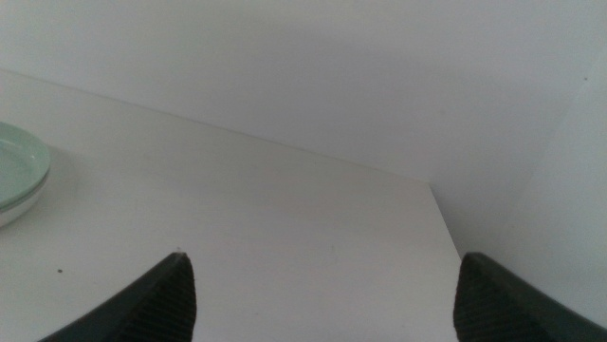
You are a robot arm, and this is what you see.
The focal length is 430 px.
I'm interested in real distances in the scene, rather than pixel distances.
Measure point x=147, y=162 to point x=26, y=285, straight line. Best guess: 0.219 meters.
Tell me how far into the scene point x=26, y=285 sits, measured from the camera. Roughly 0.306 meters from the viewpoint.
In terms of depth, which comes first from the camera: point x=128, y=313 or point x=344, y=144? Point x=128, y=313 is nearer.
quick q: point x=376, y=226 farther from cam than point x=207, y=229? yes
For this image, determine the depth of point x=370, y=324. It's 0.366 meters away.
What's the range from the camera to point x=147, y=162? Close to 0.503 meters.
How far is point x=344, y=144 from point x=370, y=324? About 0.332 meters apart.
